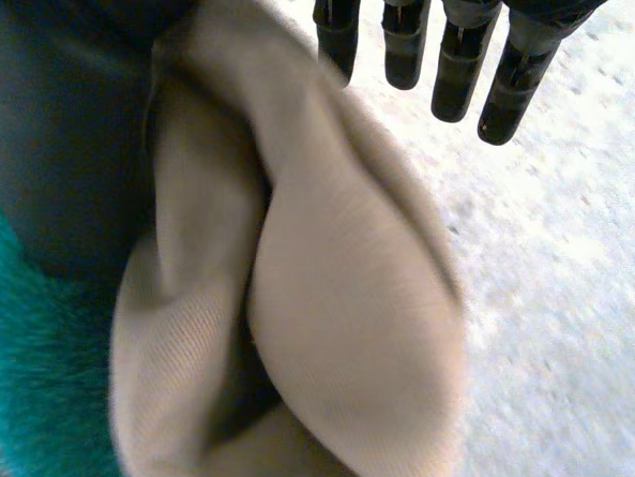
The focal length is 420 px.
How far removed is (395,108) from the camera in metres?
0.575

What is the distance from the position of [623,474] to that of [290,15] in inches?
30.52

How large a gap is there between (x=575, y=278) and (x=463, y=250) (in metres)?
0.153

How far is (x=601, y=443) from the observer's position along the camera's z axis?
56.6cm

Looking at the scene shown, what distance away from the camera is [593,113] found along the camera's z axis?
54.9 cm

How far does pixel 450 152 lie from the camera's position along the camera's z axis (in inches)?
22.45

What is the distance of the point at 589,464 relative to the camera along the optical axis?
569mm

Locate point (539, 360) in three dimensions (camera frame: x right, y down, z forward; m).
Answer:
(0.302, 0.166, 0.569)

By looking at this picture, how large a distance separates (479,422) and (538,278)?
0.709 ft

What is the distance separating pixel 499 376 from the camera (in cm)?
57.6

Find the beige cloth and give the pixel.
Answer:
[334,337]

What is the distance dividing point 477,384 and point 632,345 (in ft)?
0.688

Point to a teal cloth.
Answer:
(30, 412)

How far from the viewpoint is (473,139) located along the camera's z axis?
1.858 feet

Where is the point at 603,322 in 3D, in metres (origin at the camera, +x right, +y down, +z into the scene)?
(0.383, 0.112, 0.558)

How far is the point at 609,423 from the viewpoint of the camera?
563mm
